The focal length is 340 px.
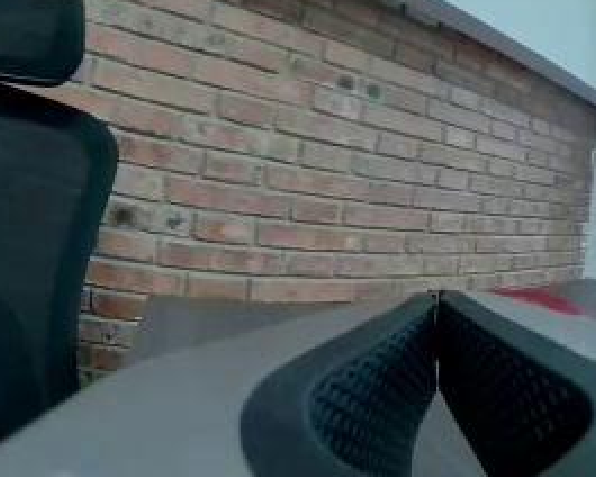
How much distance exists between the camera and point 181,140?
2.224ft

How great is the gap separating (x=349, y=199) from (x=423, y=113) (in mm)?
292

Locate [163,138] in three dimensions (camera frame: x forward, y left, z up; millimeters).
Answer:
(671, 267, 176)

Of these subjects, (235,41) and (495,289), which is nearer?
(235,41)

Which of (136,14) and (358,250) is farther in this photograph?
(358,250)

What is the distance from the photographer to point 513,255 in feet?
3.179

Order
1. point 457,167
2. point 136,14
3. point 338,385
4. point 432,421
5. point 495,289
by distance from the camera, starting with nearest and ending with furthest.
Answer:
1. point 338,385
2. point 432,421
3. point 136,14
4. point 457,167
5. point 495,289

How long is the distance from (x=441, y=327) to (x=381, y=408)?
0.106 ft

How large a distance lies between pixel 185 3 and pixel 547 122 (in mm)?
1139

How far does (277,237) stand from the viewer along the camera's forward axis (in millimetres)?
766

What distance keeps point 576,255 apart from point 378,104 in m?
1.056

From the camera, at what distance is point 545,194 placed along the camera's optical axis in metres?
0.961

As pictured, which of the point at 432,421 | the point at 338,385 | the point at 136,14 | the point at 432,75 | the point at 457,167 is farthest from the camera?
the point at 457,167

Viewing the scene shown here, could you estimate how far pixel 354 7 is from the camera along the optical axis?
669 mm

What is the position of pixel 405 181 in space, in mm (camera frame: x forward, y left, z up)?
(810, -259, 134)

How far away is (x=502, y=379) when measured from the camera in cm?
7.7

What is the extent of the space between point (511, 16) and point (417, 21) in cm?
26.6

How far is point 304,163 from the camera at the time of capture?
74.1 centimetres

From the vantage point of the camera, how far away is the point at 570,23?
0.672 m

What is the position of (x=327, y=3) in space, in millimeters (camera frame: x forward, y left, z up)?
(656, -30, 518)

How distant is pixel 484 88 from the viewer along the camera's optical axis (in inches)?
31.64

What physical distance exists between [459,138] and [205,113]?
636 millimetres

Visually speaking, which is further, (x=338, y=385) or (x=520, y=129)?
(x=520, y=129)
